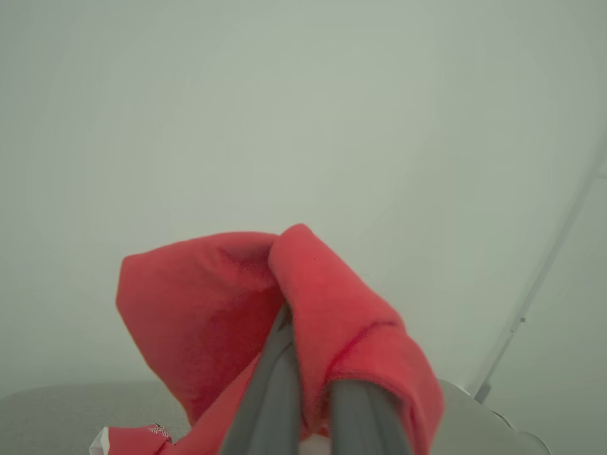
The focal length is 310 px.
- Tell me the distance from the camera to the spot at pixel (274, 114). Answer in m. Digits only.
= 0.603
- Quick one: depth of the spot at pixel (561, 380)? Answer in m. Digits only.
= 0.891
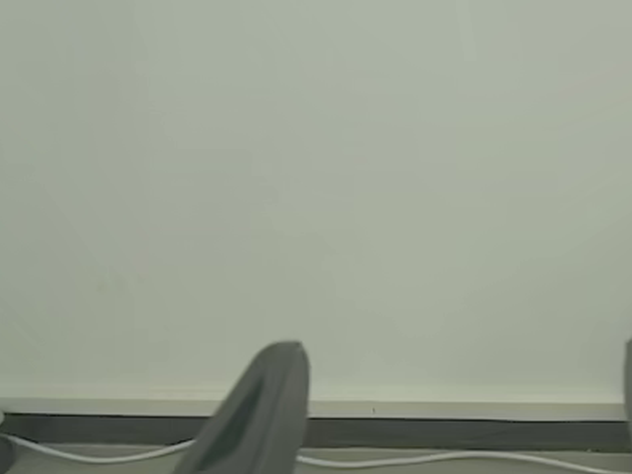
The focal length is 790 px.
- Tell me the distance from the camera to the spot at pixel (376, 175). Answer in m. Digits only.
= 0.738
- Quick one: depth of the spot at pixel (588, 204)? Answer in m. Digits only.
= 0.687
